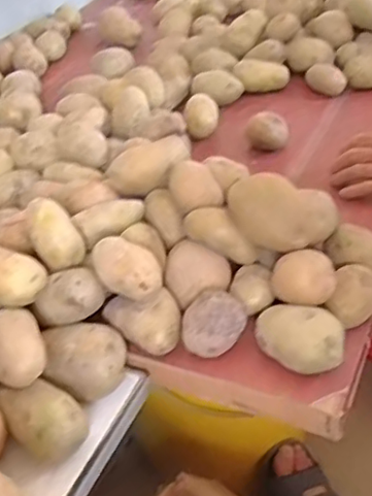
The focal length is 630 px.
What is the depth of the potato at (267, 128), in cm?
84.5
